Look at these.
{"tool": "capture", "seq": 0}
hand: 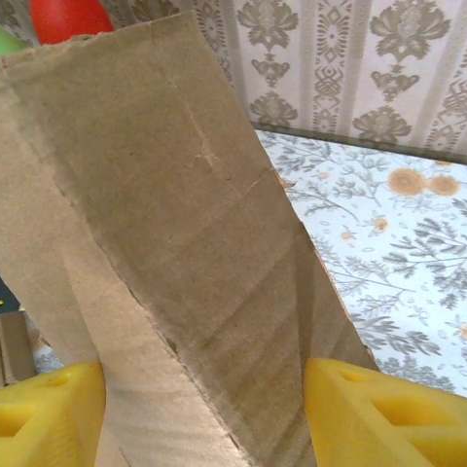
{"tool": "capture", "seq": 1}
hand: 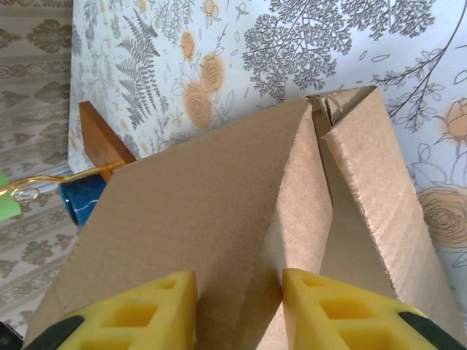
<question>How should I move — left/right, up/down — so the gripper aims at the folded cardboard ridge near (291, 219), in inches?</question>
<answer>0.8 inches to the right / 0.4 inches up</answer>
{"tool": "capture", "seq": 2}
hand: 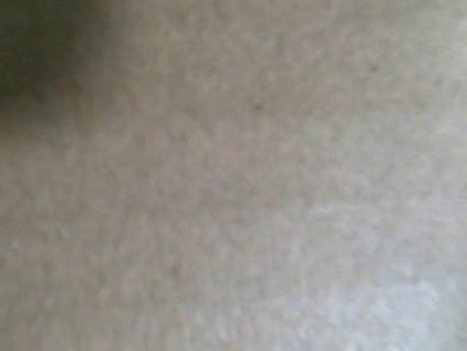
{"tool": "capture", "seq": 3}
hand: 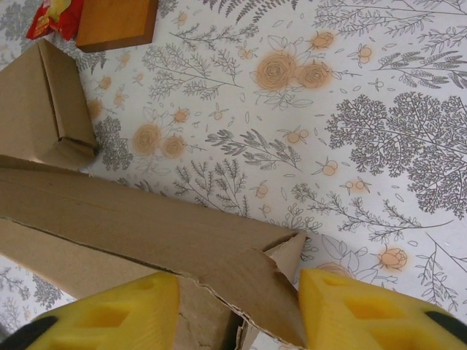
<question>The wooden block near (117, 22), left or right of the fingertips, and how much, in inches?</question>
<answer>6.2 inches to the left</answer>
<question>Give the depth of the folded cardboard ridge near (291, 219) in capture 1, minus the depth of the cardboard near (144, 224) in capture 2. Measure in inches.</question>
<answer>2.0 inches</answer>
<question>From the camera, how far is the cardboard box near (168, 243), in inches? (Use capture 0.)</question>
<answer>2.9 inches</answer>
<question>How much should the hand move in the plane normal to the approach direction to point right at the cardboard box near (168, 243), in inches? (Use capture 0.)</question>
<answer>0.3 inches to the left / 1.5 inches up</answer>
